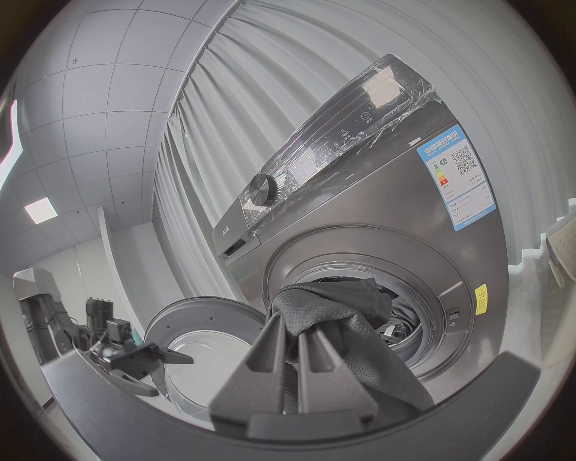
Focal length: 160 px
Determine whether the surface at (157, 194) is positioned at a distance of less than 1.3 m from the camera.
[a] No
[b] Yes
[a] No

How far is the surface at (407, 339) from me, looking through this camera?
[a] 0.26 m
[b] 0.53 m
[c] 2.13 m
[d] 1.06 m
[a] 0.26 m

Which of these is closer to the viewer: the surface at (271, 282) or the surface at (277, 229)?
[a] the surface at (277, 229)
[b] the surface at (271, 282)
[a] the surface at (277, 229)

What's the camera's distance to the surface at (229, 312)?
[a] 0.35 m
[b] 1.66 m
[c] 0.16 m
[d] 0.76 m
[a] 0.35 m

